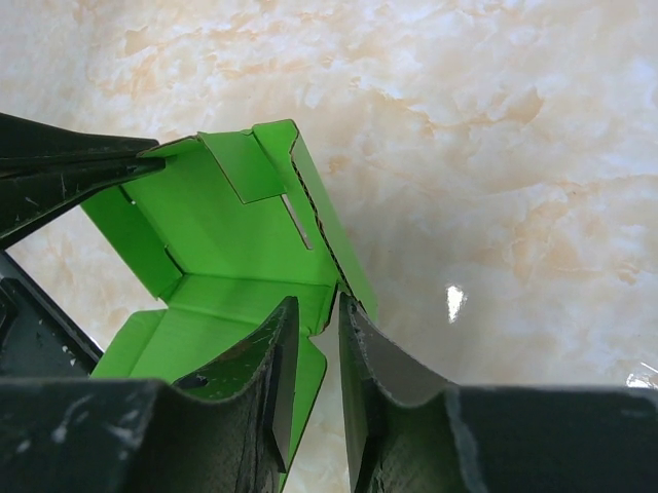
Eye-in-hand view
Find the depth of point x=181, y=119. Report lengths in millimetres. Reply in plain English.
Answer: The distance between the lens and point x=181, y=119 is 329 millimetres.
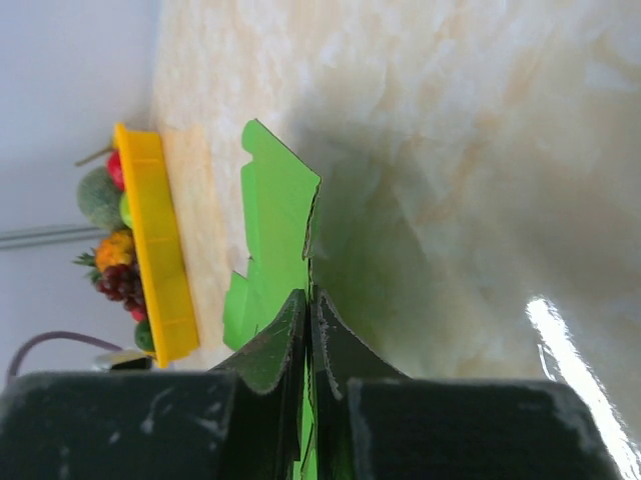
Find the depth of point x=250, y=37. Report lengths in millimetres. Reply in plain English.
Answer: The distance between the lens and point x=250, y=37 is 299 millimetres.
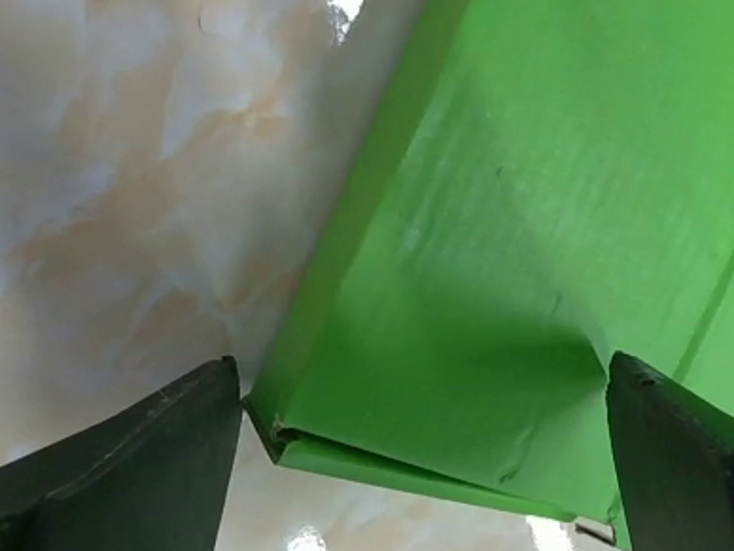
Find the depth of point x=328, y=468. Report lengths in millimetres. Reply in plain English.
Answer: The distance between the lens and point x=328, y=468 is 139 millimetres.
